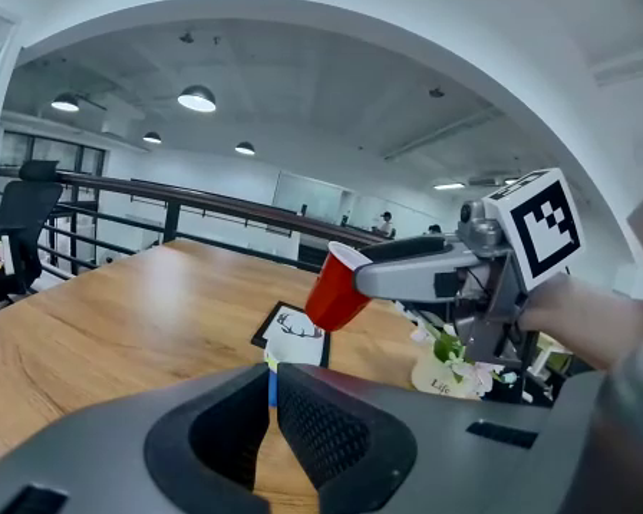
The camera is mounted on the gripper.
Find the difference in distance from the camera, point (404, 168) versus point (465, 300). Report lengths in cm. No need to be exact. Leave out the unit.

590

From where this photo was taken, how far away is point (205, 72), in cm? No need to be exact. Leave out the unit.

311

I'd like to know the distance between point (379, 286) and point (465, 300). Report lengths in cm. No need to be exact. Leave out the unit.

10

